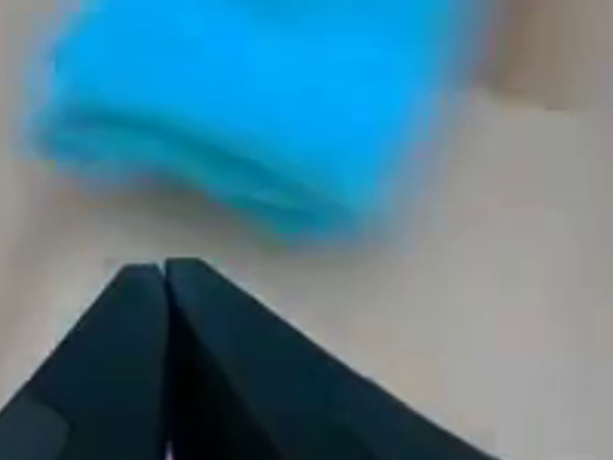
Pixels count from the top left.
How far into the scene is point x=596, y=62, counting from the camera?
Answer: 8.3 in
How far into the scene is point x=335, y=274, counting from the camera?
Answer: 7.4 in
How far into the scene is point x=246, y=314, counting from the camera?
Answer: 3.7 in
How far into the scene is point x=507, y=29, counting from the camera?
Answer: 8.4 in
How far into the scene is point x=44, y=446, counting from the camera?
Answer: 2.6 in
